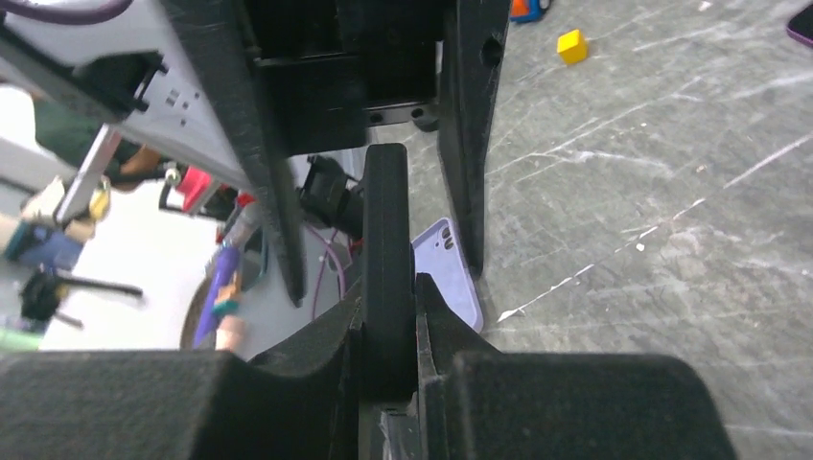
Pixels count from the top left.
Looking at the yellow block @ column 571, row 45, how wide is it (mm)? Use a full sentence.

To grasp the yellow block @ column 571, row 45, the gripper must open about 34 mm.

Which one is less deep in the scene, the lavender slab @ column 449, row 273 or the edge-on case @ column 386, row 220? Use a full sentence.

From the camera's viewpoint, the closer of the lavender slab @ column 449, row 273 and the edge-on case @ column 386, row 220 is the edge-on case.

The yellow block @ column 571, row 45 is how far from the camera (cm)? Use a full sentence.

Measured from the camera, the yellow block @ column 571, row 45 is 47.7 cm away.

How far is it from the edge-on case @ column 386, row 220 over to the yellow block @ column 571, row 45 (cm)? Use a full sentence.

Between the edge-on case @ column 386, row 220 and the yellow block @ column 571, row 45, the distance is 45.9 cm.

